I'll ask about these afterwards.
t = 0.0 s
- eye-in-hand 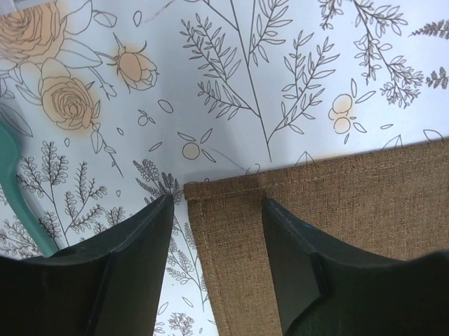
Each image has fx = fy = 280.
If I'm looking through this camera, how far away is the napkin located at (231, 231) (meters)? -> 0.160
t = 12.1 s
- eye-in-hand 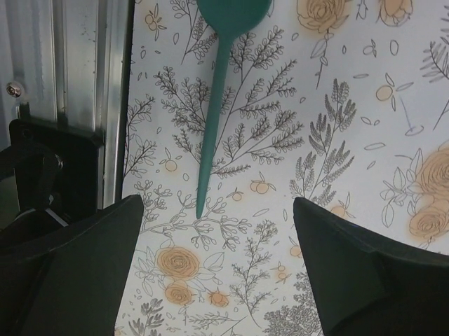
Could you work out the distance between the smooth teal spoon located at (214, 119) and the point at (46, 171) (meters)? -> 0.144
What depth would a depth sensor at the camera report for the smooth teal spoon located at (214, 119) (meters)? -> 0.179
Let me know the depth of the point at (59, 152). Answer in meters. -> 0.209
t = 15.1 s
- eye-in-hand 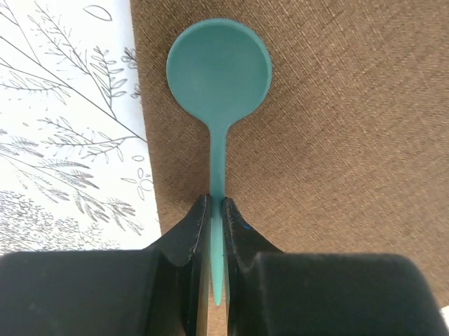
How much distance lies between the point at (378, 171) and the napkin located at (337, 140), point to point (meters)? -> 0.034
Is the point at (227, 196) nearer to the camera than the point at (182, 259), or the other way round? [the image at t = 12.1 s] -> point at (227, 196)
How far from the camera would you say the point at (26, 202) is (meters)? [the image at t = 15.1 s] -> 0.166
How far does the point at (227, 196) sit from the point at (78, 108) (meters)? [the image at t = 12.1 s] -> 0.125
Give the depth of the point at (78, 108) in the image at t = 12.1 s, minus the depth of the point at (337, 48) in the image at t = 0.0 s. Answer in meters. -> 0.072
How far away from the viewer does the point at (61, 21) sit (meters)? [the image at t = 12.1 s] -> 0.170
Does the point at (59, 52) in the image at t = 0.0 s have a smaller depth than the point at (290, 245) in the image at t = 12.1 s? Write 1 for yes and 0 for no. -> 1
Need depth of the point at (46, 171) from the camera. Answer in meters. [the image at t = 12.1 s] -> 0.217
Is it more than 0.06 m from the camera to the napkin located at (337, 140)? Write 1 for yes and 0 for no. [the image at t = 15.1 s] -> 1
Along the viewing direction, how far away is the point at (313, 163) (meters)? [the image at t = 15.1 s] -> 0.151
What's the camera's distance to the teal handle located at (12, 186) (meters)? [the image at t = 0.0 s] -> 0.149
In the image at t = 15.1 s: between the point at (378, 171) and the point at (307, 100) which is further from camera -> point at (378, 171)
